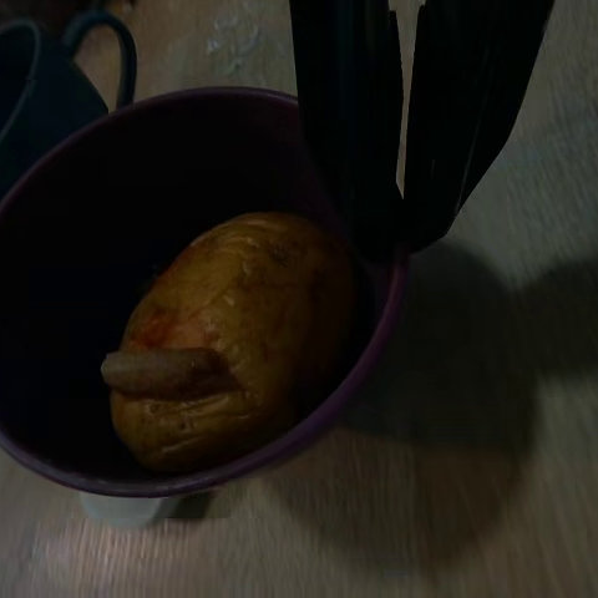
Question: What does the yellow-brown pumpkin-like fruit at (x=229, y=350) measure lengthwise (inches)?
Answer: 2.6 in

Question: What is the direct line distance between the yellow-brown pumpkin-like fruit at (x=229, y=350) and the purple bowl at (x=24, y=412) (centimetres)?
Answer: 4.6 cm

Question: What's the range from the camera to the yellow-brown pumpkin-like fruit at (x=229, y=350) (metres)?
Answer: 0.102 m

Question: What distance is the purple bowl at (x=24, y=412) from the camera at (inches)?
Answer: 4.1 in

